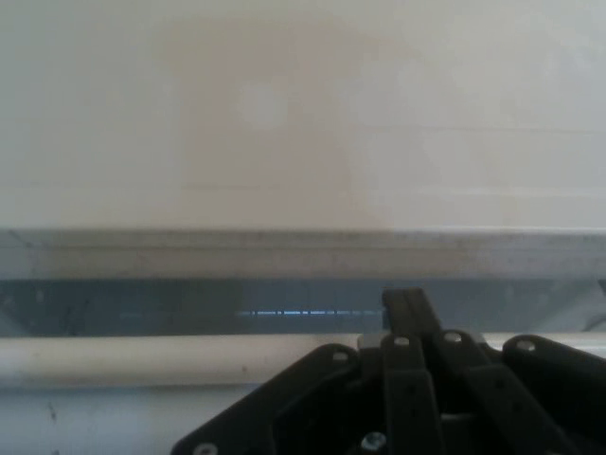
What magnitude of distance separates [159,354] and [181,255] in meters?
0.046

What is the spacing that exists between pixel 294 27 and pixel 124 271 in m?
0.150

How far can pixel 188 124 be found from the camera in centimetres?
26.6

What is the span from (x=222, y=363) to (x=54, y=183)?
105mm

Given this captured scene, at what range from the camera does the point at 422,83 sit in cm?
28.8

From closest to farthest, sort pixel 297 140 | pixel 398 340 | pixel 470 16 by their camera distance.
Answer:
1. pixel 398 340
2. pixel 297 140
3. pixel 470 16

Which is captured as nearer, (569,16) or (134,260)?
(134,260)

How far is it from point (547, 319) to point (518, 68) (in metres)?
0.157

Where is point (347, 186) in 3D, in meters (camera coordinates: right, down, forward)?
(0.020, -0.018, 0.257)

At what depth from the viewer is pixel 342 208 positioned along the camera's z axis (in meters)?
0.251

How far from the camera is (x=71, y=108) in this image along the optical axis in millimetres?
264

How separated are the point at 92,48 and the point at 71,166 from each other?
0.224ft

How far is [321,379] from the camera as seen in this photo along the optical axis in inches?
4.84

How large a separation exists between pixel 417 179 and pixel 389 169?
0.013 meters

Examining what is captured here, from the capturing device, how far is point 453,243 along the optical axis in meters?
0.259

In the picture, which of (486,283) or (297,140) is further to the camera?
(486,283)

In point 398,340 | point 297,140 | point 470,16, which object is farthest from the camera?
point 470,16

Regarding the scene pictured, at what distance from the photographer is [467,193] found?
26.0cm

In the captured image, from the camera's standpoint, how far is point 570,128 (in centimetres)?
28.1

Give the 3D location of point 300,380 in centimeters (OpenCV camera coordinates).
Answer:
(-0.1, 3.3, 12.3)

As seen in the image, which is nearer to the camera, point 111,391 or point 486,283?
point 111,391

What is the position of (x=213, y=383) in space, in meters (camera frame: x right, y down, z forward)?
(-0.037, 0.064, 0.236)

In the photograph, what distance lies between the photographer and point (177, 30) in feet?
0.957
